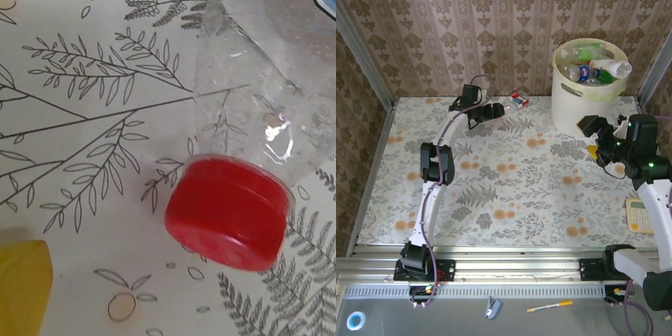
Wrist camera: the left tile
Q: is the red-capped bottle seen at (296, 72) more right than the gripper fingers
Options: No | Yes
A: Yes
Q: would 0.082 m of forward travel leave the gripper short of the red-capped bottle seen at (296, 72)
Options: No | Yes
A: No
